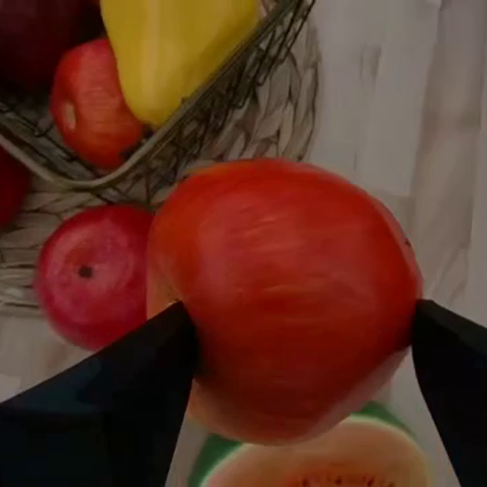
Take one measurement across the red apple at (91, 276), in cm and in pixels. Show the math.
True size: about 7.0 cm
Edges: (87, 347), (96, 208)
Size in the image = sqrt((96 - 87)^2 + (347 - 208)^2) = 139 px
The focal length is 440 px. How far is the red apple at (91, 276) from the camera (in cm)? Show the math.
Depth = focal length * true size / size in the image = 440 * 7.0 / 139 = 22.2 cm
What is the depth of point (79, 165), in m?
0.29
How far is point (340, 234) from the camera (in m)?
0.10
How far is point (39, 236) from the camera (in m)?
0.28
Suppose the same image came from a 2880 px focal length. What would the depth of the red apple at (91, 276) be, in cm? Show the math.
Depth = focal length * true size / size in the image = 2880 * 7.0 / 139 = 145.0 cm
